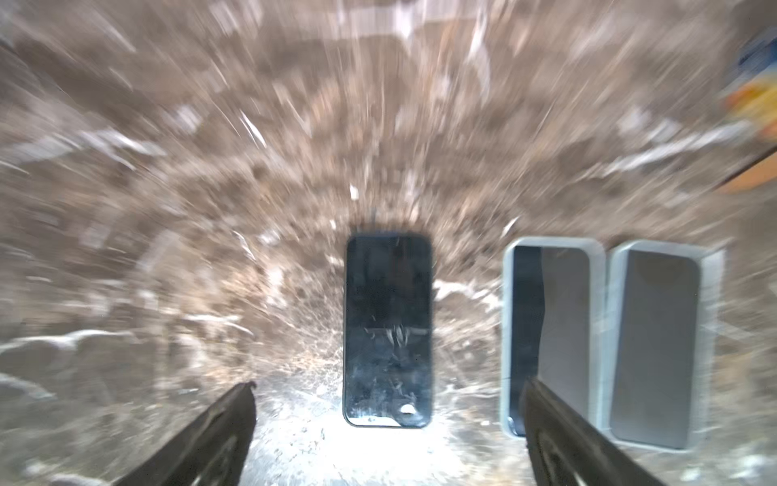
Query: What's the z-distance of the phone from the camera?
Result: Approx. 23.7 centimeters
